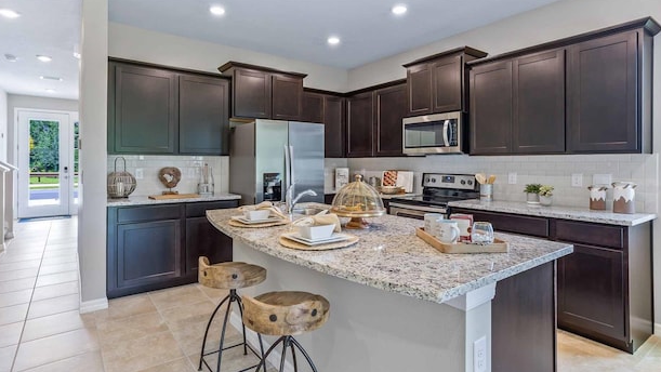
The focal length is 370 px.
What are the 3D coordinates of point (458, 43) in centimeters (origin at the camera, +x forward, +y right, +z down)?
(422, 143, -160)

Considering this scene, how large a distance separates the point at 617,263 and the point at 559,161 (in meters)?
1.12

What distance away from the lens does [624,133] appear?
271 cm

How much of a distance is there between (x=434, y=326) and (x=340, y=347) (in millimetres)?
634

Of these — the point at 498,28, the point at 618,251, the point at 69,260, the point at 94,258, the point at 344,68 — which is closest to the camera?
the point at 618,251

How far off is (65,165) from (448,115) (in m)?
8.41

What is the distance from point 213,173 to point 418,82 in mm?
2607

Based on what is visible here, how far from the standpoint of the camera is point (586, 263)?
2.67 meters

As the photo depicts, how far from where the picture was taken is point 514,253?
1.50 meters

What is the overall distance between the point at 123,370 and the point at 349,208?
1.72m

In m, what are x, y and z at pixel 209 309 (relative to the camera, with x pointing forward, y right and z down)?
(3.24, -1.05, 1.08)

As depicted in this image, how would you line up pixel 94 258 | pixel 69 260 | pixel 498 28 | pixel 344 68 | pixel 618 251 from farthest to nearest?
pixel 344 68 → pixel 69 260 → pixel 498 28 → pixel 94 258 → pixel 618 251

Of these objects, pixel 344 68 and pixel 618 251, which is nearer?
pixel 618 251

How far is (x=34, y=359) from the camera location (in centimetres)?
241

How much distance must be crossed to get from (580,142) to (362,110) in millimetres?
2788

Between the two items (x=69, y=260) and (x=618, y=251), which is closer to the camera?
(x=618, y=251)

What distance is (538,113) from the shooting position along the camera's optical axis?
3212 mm

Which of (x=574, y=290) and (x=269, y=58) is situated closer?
(x=574, y=290)

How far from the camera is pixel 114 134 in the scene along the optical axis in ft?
11.9

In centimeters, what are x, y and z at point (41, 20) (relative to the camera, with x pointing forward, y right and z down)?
(393, -303, -174)

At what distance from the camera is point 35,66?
5.67m

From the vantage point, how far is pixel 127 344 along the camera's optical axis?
2603 mm

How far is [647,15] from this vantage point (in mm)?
2832
